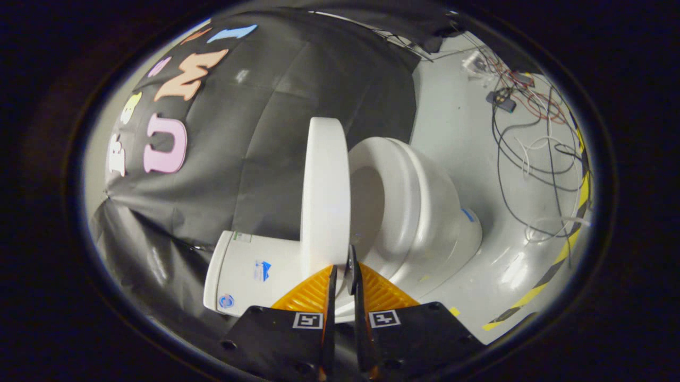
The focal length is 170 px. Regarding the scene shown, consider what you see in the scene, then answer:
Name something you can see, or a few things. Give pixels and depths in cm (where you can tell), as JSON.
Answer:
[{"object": "white cistern", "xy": [249, 268], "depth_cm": 38.0}, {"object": "white toilet lid", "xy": [325, 197]}, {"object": "glossy grey floor", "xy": [456, 132], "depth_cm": 51.9}]

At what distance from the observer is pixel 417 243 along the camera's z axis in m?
0.159

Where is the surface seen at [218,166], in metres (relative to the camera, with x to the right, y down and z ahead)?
(-0.498, -0.144, 0.547)

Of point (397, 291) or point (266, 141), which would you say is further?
point (266, 141)

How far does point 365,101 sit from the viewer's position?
600 millimetres

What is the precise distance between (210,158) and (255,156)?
0.206 m

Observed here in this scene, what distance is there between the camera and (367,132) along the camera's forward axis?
0.661 meters

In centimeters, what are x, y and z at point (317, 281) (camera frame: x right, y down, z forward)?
(-2.0, 7.0, 11.1)

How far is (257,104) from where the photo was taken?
491 millimetres

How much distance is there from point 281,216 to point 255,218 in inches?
4.74

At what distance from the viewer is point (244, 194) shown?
62.9 cm

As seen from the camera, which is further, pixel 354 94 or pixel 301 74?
pixel 354 94

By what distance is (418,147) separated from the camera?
709 millimetres

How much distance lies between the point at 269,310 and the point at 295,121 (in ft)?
2.127

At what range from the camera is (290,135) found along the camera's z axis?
0.584m

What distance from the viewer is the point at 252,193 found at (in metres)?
0.639

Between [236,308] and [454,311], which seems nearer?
[236,308]

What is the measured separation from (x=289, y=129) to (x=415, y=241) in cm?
59.8
